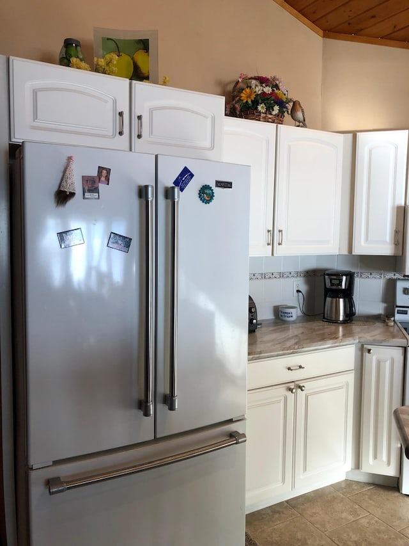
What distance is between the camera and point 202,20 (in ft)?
8.46

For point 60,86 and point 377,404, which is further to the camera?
point 377,404

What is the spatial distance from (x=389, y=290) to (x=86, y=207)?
7.73 ft

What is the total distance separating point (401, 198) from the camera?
9.04 feet

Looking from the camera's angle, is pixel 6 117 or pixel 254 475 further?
pixel 254 475

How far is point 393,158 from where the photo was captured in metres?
2.73

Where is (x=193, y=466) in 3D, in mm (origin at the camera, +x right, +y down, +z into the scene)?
(-42, 774, 1769)

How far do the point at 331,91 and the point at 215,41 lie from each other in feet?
3.22

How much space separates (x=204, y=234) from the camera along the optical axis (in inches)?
68.3

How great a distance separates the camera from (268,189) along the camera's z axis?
2.48 metres

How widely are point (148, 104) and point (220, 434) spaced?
1432mm

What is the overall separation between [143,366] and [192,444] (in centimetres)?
41

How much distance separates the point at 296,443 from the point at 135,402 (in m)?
1.18

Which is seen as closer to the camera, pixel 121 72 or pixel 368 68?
pixel 121 72

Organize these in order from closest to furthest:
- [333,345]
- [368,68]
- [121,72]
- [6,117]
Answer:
[6,117]
[121,72]
[333,345]
[368,68]

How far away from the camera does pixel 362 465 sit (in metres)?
2.61

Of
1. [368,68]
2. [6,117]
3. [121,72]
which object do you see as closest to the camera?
[6,117]

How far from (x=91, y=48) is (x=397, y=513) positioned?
292 centimetres

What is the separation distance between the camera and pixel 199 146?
2.03 meters

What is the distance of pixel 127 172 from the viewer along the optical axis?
61.6 inches

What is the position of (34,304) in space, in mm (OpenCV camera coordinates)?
(-560, 103, 1450)

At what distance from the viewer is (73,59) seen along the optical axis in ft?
5.89

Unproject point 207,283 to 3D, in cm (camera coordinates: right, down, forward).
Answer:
(1, 4, 175)
